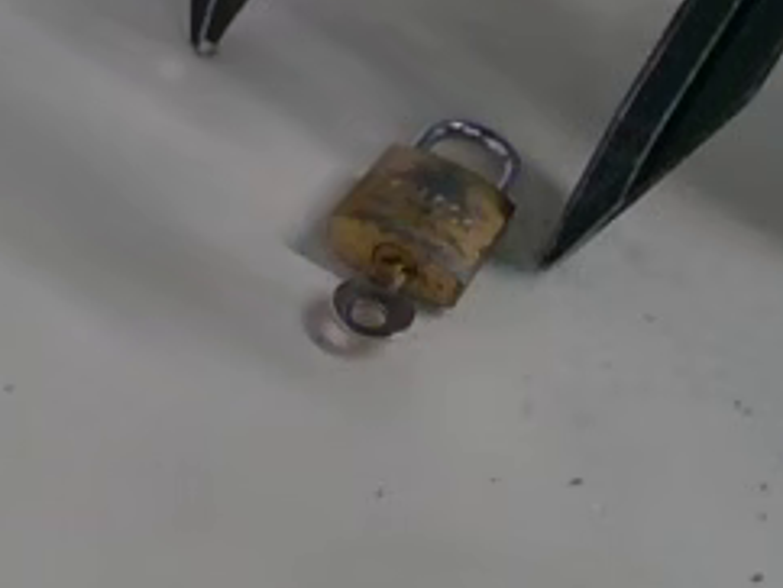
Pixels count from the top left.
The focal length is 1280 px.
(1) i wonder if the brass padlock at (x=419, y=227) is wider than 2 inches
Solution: no
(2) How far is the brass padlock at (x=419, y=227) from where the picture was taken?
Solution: About 196 millimeters.
